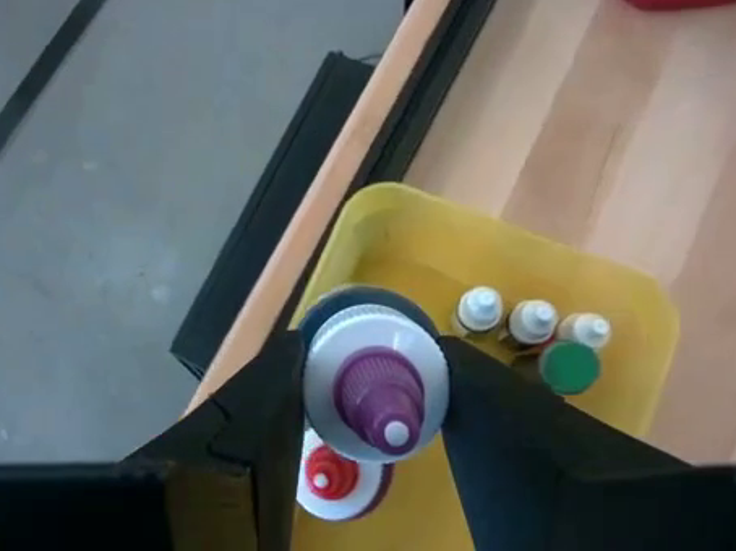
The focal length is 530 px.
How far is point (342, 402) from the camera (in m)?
0.090
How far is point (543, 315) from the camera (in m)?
0.203
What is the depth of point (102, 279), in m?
1.189
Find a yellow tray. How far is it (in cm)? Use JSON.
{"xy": [634, 298], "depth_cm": 19.1}
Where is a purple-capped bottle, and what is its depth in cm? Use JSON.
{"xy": [378, 392], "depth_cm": 8.5}
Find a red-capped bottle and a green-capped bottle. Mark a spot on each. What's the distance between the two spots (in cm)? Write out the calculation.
Red-capped bottle: pixel (326, 478), depth ≈ 13.8 cm
Green-capped bottle: pixel (571, 370), depth ≈ 18.3 cm
Gap across the image ≈ 8.8 cm
Depth gap = 18.3 - 13.8 = 4.5 cm
Straight-line distance = √(gap across the image² + depth gap²) = √(8.8² + 4.5²) = 9.9 cm
